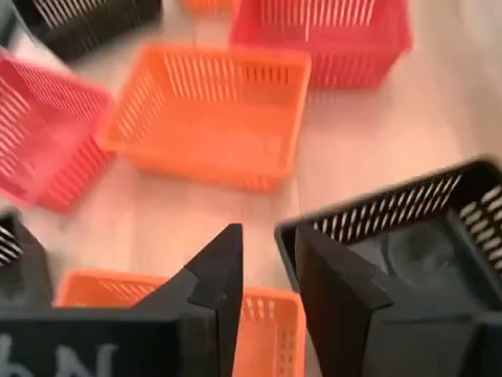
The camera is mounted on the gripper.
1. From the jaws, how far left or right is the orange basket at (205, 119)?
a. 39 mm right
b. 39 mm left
b
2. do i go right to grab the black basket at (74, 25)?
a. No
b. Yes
a
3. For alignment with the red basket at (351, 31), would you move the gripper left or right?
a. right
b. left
a
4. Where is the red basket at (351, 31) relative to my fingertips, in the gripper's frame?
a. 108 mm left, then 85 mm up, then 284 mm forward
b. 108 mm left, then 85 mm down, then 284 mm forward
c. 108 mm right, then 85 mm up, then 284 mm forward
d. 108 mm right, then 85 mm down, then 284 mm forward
c
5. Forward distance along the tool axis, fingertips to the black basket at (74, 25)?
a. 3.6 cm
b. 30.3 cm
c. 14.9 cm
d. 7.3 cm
b
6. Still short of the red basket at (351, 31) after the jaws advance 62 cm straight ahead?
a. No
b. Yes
a
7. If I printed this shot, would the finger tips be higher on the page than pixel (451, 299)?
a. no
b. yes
b
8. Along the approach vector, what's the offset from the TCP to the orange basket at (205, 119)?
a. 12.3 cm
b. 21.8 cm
b
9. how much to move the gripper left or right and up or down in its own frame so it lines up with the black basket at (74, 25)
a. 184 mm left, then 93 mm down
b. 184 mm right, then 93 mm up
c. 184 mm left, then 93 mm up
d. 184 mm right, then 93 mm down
c
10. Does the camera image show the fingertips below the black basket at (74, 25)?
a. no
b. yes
b
